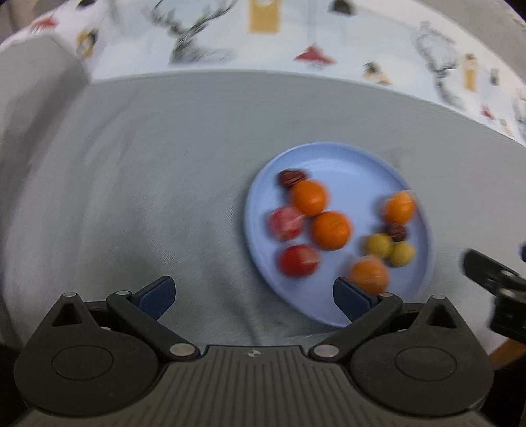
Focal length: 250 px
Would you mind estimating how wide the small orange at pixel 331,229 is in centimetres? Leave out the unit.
3.7
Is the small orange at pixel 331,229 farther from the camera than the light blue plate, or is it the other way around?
light blue plate
